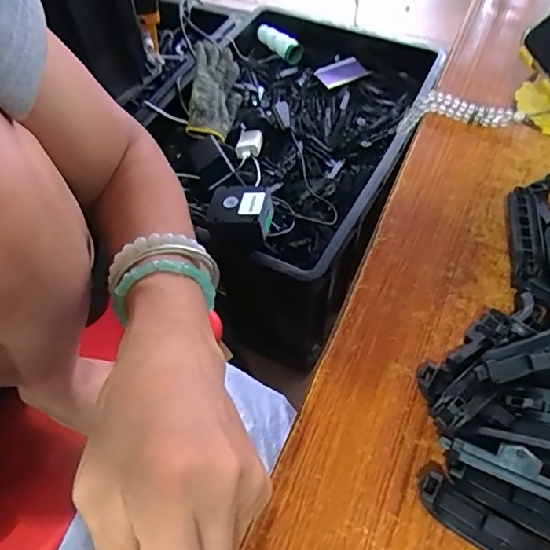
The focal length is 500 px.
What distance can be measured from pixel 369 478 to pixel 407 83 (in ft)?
3.047

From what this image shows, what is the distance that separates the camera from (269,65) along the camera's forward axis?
102.6 centimetres

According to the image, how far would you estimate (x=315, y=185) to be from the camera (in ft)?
2.722

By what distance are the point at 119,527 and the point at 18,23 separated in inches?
8.26

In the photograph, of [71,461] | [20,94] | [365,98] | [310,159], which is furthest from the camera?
[365,98]

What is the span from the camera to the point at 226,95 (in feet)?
3.152

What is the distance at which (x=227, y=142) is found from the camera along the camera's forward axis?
91.8 centimetres

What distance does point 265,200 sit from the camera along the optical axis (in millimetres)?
685

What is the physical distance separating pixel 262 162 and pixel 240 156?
4.2cm

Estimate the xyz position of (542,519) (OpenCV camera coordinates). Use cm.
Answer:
(12.6, 11.5, 23.7)

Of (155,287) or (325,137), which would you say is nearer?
(155,287)

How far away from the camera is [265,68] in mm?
1025

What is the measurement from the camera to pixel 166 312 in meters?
0.240

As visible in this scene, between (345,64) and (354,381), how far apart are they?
888 millimetres

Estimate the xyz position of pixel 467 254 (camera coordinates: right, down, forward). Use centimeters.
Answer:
(12.9, -1.4, 33.8)

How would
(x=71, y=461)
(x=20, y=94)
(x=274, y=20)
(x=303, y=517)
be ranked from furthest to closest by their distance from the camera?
(x=274, y=20), (x=71, y=461), (x=303, y=517), (x=20, y=94)

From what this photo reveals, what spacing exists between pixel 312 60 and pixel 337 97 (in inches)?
6.33

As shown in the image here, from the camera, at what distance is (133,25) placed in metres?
0.864

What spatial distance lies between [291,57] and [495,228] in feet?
2.594

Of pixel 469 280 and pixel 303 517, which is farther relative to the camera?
pixel 469 280

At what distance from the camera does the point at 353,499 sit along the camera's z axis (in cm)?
25.4

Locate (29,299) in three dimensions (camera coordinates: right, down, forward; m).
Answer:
(-0.118, 0.012, 0.243)

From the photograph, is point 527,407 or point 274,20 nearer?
point 527,407
